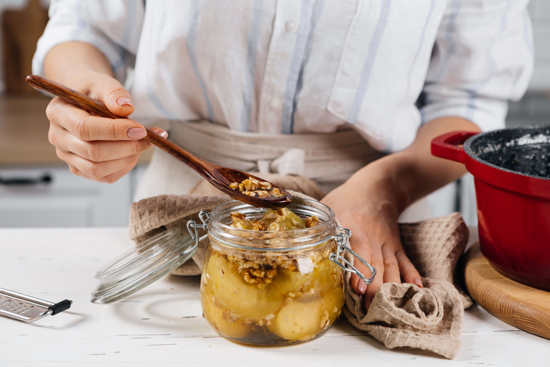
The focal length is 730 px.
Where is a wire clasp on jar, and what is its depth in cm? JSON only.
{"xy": [348, 265], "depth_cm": 56.8}
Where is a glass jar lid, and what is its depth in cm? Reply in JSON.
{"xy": [145, 264], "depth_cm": 57.3}
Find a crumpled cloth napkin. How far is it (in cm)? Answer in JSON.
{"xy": [391, 300], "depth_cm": 54.6}
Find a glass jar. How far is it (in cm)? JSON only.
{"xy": [249, 272], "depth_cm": 51.2}
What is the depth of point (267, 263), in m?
0.51
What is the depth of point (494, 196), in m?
0.58
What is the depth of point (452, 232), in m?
0.65
